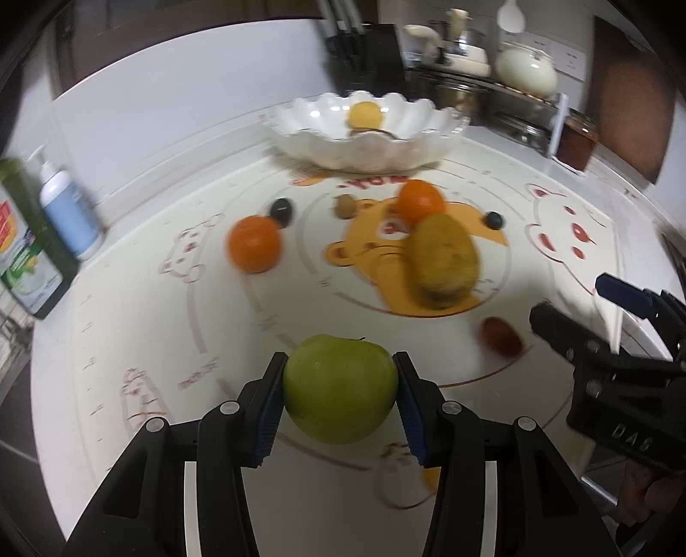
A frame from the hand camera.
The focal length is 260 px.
direct distance pixel (173,126)–the small brown fruit at (344,206):
33.5 centimetres.
the mango at (446,262) depth:
15.8 centimetres.
the red fruit at (500,336) camera depth:
14.0 centimetres.
viewer distance to pixel (275,202):
22.7 centimetres.
the mango at (446,262) ↔ pixel (206,198) distance:
29.5 centimetres.
the small brown fruit at (344,206)-to-pixel (173,126) depth gap:
6.8 centimetres.
pixel (259,196) vs pixel (182,251) nearer:
Pixel (182,251).
